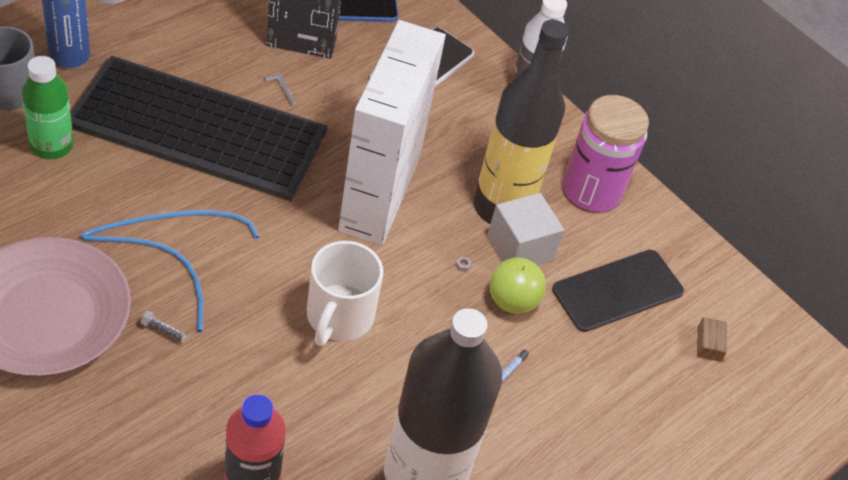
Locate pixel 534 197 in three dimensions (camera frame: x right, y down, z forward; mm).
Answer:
(134, -52, 1547)

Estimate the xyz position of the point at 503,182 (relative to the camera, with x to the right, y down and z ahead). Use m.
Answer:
(0.095, -0.069, 1.528)

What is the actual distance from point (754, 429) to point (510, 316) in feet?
1.010

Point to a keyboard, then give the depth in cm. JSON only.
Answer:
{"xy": [199, 127], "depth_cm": 160.2}

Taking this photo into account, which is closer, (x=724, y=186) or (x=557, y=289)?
(x=557, y=289)

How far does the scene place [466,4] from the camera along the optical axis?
2.166m

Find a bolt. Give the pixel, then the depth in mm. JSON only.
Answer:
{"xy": [162, 326], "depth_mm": 1418}

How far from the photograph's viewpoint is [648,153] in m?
1.974

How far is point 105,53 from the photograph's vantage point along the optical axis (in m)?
1.682

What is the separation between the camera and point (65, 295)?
4.706 feet

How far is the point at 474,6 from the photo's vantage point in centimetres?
215.1

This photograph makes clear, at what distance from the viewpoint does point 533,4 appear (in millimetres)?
2029

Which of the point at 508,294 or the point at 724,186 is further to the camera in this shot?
the point at 724,186

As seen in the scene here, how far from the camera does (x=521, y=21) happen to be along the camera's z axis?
2.072 metres

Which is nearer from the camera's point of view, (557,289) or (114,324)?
(114,324)

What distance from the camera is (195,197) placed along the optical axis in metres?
1.553

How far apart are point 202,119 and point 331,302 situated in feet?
1.172

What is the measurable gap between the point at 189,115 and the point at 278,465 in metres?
0.525

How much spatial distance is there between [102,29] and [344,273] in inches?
20.50
